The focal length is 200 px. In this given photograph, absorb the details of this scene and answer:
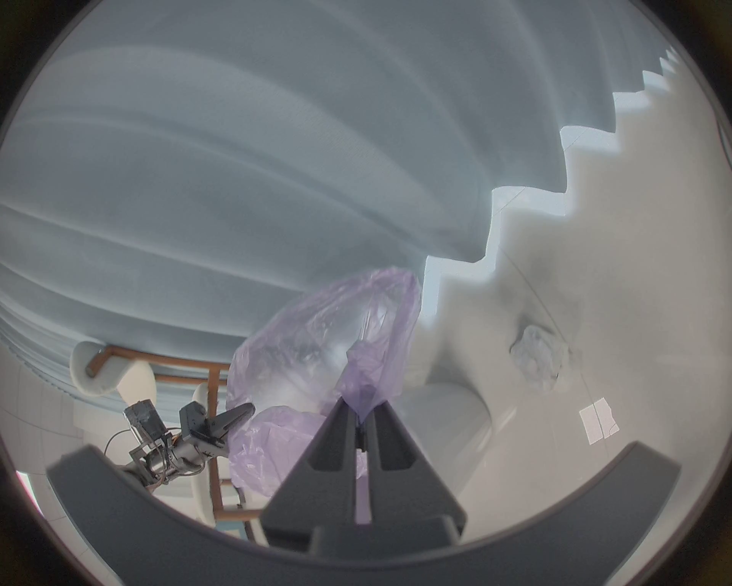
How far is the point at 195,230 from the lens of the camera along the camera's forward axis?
16.7 centimetres

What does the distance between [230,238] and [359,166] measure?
0.161m

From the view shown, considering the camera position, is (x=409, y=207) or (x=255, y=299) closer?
(x=409, y=207)

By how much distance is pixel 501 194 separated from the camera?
13.59 inches

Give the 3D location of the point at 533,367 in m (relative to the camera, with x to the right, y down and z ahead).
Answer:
(0.253, 0.111, 0.233)

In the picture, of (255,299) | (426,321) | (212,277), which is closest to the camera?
(212,277)

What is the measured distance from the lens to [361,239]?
0.306 meters

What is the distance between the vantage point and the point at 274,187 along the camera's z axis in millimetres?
214

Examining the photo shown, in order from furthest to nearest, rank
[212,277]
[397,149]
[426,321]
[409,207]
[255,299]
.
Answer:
[426,321]
[255,299]
[212,277]
[409,207]
[397,149]

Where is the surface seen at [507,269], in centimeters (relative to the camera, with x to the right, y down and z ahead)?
(26.9, -4.7, 32.6)

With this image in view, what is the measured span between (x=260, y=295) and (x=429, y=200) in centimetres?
32.7

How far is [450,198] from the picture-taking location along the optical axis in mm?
221

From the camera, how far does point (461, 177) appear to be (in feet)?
0.733

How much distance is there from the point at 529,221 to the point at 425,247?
8.62 inches

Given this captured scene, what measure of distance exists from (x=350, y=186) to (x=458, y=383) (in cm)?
38.8

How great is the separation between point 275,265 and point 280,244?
2.7 cm

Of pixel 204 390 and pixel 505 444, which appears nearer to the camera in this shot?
pixel 505 444

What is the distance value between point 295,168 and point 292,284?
0.463ft

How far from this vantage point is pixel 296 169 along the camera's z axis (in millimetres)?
196

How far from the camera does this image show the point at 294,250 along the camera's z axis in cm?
24.4

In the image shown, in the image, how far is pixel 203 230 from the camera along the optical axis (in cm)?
17.3

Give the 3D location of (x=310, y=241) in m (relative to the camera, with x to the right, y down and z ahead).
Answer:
(-0.075, -0.070, 0.256)

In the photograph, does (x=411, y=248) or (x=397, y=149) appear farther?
(x=411, y=248)
